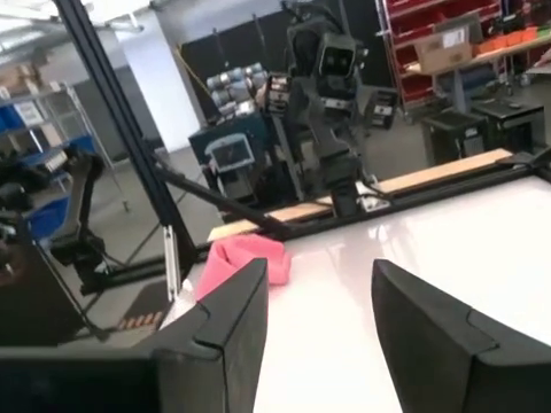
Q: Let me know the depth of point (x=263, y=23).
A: 12.0 feet
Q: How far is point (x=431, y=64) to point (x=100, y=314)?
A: 9.1 feet
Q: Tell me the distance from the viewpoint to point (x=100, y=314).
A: 8.2 feet
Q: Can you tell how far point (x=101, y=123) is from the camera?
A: 14.7 feet
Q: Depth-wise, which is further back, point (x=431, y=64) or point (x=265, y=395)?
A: Point (x=431, y=64)
